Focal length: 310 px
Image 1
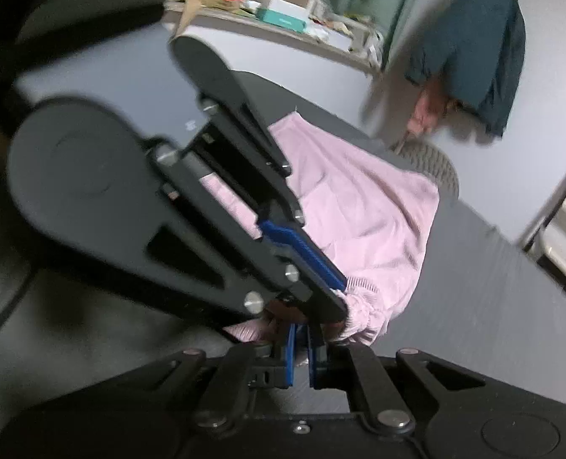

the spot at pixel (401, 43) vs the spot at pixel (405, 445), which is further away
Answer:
spot at pixel (401, 43)
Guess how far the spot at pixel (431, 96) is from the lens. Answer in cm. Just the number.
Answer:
118.0
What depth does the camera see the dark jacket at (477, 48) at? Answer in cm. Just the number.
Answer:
92.0
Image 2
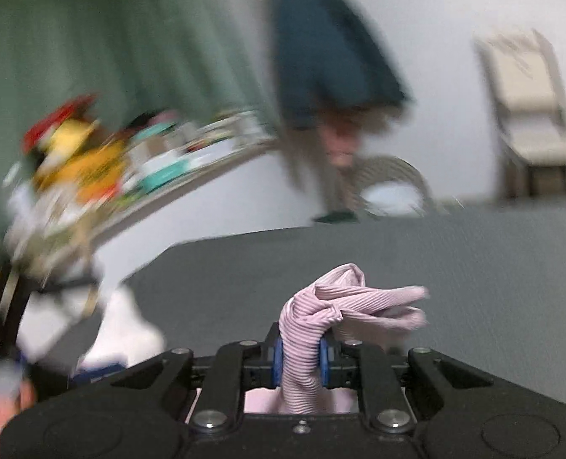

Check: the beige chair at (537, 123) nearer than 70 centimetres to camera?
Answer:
no
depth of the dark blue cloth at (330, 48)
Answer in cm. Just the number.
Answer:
107.3
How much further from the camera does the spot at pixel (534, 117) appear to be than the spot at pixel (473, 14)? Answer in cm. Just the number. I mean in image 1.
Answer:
28.4
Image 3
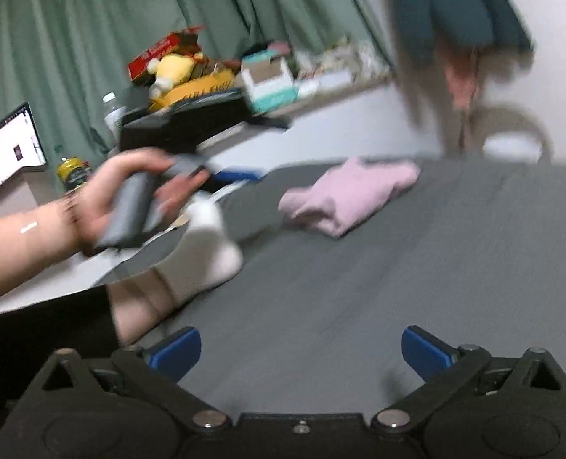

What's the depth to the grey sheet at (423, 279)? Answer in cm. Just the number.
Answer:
25.7
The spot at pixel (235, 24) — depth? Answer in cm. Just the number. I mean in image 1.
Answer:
68.1
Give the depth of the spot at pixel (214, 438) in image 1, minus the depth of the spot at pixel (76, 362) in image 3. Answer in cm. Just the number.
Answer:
-2.5
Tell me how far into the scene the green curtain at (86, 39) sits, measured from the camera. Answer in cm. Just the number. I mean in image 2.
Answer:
111.9
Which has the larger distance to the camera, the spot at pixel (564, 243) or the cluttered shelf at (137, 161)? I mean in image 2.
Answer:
cluttered shelf at (137, 161)
